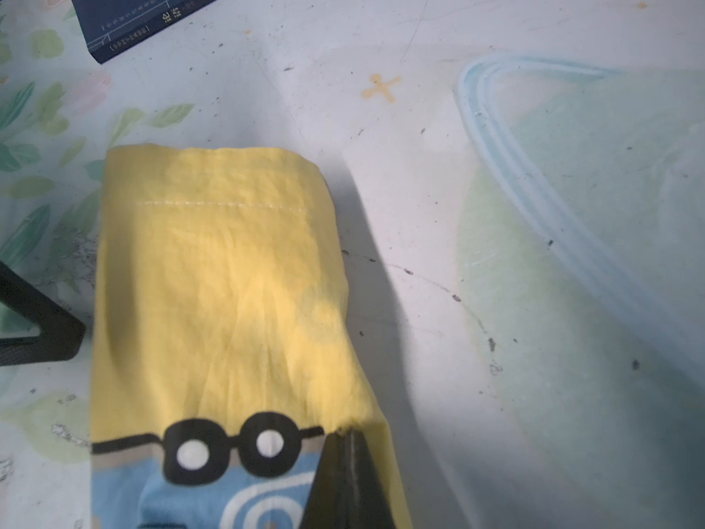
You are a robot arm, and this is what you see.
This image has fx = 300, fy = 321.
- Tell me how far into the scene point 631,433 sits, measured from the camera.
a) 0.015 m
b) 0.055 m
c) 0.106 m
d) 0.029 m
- c
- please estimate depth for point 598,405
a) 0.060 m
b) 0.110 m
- b
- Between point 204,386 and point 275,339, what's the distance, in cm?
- 2.6 cm
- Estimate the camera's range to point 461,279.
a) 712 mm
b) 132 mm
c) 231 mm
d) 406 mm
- b
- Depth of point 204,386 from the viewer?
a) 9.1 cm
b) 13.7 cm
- a
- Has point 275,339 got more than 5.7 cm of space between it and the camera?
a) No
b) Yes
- b
